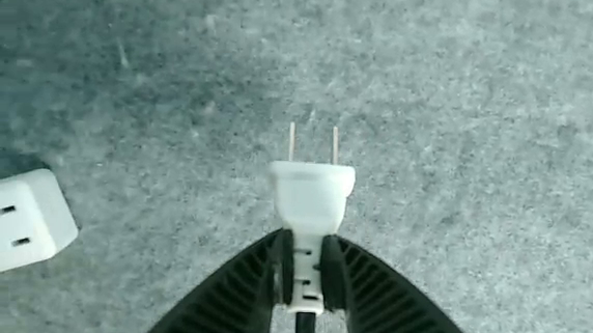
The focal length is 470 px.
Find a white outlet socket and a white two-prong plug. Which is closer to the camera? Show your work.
White outlet socket: at (30, 220), depth ≈ 15.8 cm
White two-prong plug: at (312, 193), depth ≈ 12.9 cm
Comparison: 12.9 < 15.8
Closer to the camera: white two-prong plug
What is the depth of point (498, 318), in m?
0.199
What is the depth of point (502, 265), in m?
0.196
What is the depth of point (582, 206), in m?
0.195
